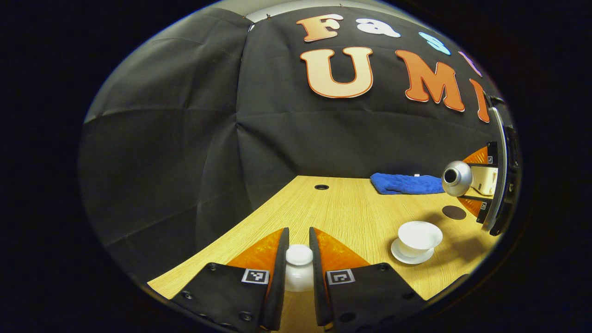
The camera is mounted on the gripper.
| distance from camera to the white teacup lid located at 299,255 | 9.1 cm |
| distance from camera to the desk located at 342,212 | 36.3 cm |
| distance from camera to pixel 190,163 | 40.8 cm |
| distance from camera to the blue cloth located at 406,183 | 45.4 cm |
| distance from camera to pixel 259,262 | 7.7 cm |
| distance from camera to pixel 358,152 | 57.4 cm |
